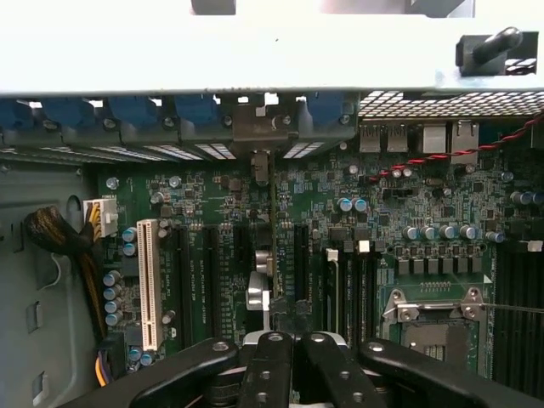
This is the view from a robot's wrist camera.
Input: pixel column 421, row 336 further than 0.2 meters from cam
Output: yes
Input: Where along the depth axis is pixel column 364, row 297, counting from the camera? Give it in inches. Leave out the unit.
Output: 9.1
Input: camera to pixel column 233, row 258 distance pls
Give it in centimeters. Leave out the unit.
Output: 23.0
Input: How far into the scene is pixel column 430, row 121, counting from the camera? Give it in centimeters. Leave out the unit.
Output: 19.5
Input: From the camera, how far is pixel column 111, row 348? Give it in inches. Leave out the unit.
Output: 8.3
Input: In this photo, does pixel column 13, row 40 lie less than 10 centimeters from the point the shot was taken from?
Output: yes
